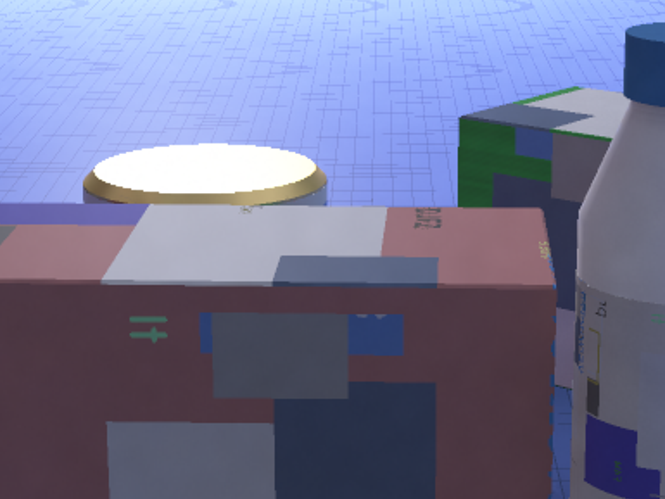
### i need the depth for the box seen at (x=118, y=389)
(in mm) Return JSON.
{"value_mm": 423}

### Give me the direct distance from the box seen at (x=118, y=389) to the point at (x=154, y=373). (in mm) Return JSON.
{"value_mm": 9}

### what depth is the point at (x=463, y=68) at
(in mm) Return JSON.
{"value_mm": 1070}

### Tell which is farther away: the point at (x=154, y=373) or the point at (x=182, y=33). Return JSON.
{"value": "point at (x=182, y=33)"}

### Distance from camera to the point at (x=560, y=448): does it exceed 1200 mm? Return JSON.
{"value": false}

